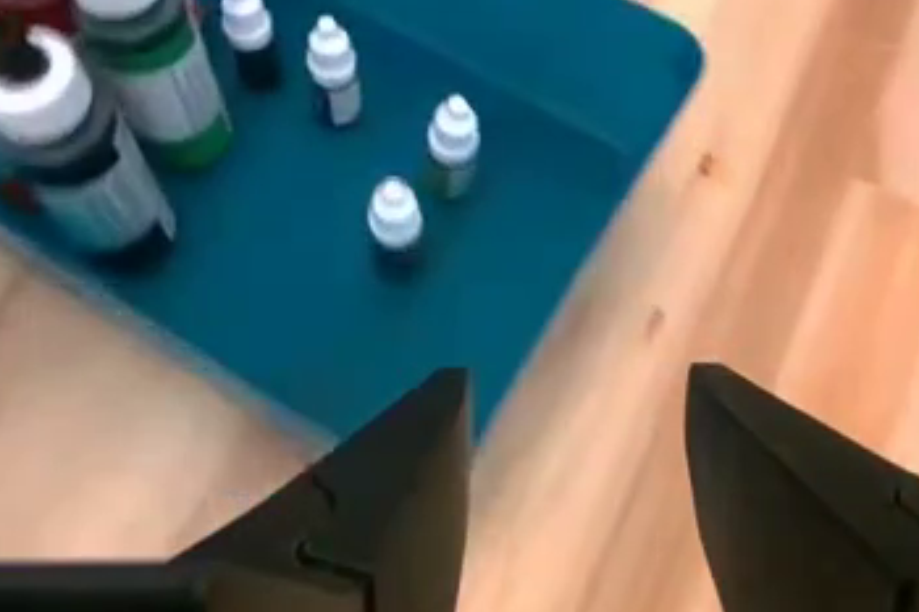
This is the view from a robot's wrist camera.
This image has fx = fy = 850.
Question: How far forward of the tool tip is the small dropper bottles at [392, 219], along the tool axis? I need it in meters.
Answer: 0.178 m

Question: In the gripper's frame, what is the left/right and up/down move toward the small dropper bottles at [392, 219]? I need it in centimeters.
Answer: 4.9 cm to the left, 3.0 cm down

